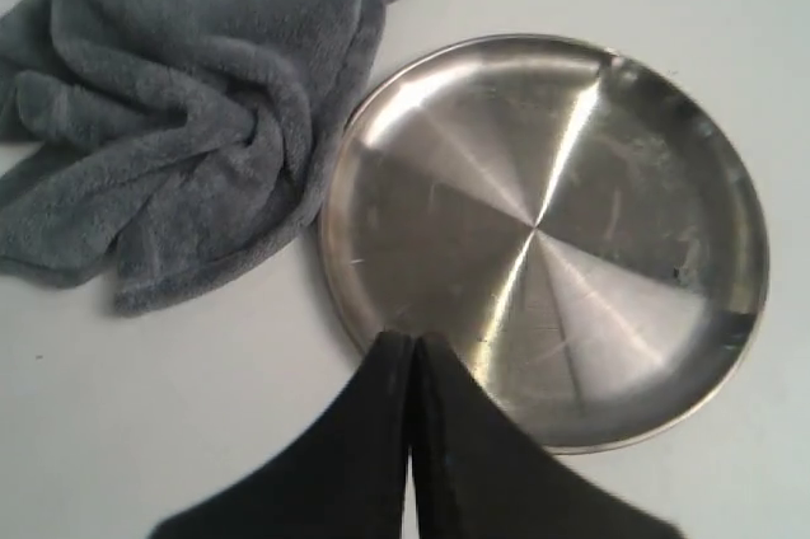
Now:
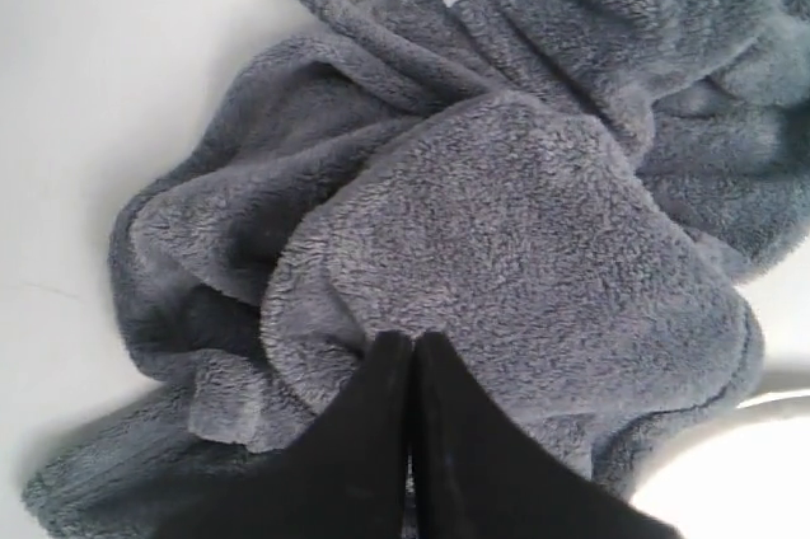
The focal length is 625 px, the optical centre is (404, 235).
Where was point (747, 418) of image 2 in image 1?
[425, 72]
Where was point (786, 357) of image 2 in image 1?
[448, 40]
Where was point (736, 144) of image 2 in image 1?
out of view
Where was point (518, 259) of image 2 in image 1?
out of view
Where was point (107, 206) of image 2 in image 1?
out of view
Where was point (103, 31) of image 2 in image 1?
out of view
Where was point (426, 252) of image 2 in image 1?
out of view
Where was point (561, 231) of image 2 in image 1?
out of view
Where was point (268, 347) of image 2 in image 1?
[60, 43]
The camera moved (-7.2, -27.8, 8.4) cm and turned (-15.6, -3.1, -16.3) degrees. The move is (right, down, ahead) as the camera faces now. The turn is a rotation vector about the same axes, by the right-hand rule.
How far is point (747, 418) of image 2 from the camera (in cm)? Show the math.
Match in image 1: (425, 72)
Lens distortion: small
With the camera's turn undone = (425, 72) rotated by (15.6, 3.1, 16.3) degrees = (540, -108)
Disparity in y = -108 − 418 = -526 px
Pixels from centre = -108 − 235 = -343 px
Depth = (focal length × move down − pixels from centre × move ahead) / disparity = (625 × (-27.8) − (-343) × 8.4) / (-526) = (-17375 − (-2881.2)) / (-526) = -14493.8 / (-526) = 27.6 cm
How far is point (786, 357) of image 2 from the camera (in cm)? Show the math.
Match in image 1: (448, 40)
Lens distortion: small
With the camera's turn undone = (448, 40) rotated by (15.6, 3.1, 16.3) degrees = (577, -140)
Disparity in y = -140 − 357 = -497 px
Pixels from centre = -140 − 235 = -375 px
Depth = (focal length × move down − pixels from centre × move ahead) / disparity = (625 × (-27.8) − (-375) × 8.4) / (-497) = (-17375 − (-3150)) / (-497) = -14225 / (-497) = 28.6 cm
